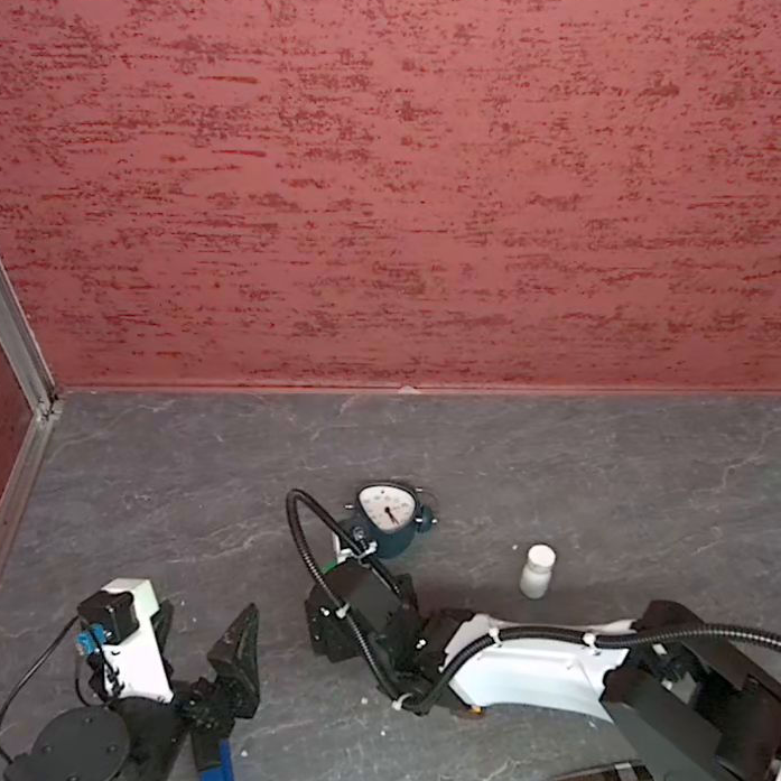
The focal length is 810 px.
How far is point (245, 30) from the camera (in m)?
0.853
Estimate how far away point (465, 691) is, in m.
0.677
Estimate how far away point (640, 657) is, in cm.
56.2
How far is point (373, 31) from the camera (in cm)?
85.1
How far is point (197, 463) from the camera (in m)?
1.159
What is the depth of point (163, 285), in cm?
112.1
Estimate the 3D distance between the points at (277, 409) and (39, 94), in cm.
50.6
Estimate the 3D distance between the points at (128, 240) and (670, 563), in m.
0.827
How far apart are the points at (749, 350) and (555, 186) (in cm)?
42.9
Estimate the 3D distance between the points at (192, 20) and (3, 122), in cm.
27.0
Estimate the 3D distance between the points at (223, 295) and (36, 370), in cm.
32.8
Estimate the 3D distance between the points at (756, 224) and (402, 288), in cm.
46.4
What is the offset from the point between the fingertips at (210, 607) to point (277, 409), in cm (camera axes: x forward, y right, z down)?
52.7, -1.9, -21.0
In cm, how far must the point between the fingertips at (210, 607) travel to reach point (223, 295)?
57.3
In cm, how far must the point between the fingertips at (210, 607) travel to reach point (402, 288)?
58.1
